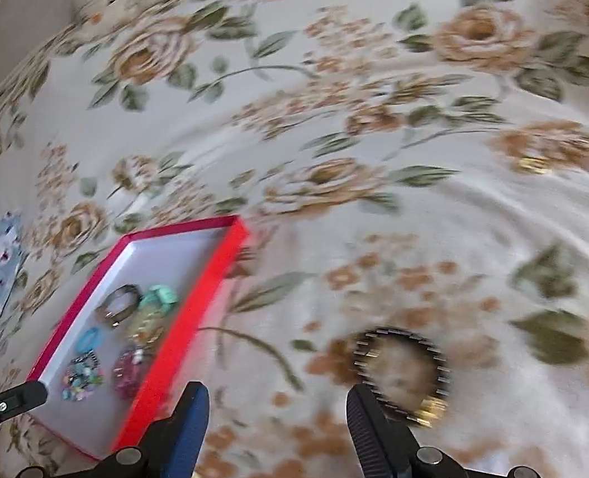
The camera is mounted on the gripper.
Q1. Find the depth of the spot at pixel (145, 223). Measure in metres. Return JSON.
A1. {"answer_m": 0.551}

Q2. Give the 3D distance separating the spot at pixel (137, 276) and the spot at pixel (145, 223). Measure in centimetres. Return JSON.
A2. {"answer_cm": 15.6}

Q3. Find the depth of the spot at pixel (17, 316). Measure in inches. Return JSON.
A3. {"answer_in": 22.3}

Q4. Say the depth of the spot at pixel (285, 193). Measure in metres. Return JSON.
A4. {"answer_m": 0.410}

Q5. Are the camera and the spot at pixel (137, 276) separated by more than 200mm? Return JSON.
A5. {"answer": true}

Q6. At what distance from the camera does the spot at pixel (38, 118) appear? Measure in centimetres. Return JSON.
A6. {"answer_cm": 57.7}

